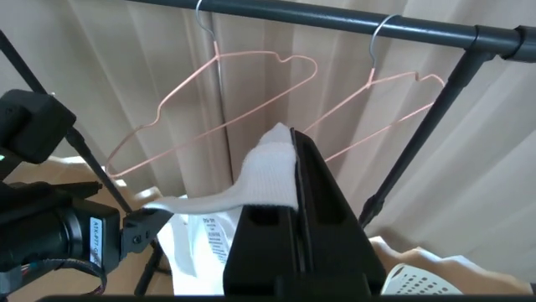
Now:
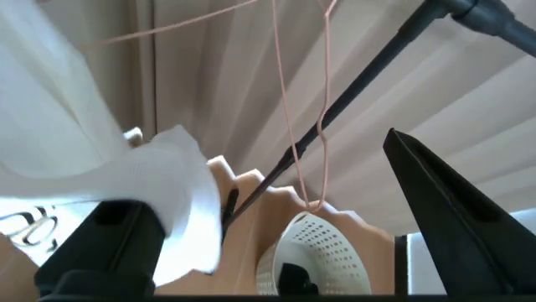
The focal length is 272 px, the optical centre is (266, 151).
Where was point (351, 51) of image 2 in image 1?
[407, 94]
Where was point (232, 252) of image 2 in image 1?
out of view
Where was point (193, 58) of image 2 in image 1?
[259, 133]
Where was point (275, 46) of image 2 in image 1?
[332, 107]
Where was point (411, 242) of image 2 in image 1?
out of view
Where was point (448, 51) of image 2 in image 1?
[518, 69]
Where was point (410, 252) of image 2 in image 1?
out of view
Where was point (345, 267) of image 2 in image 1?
out of view
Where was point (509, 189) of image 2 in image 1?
out of view
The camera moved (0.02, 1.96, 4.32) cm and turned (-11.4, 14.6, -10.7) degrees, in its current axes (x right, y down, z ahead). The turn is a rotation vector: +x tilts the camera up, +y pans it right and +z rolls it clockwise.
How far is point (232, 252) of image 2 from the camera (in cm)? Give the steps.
Match in image 1: out of view, so can't triangulate
Depth by eye ~ 124.9 cm
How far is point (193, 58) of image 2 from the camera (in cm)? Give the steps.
Match in image 1: (259, 133)
Lens distortion: small
With the camera's turn undone = (259, 133) rotated by (11.4, -14.6, 10.7) degrees = (195, 67)
Parallax in y = 67 - 58 = 9 px, too small to triangulate
Depth by eye ~ 83.4 cm
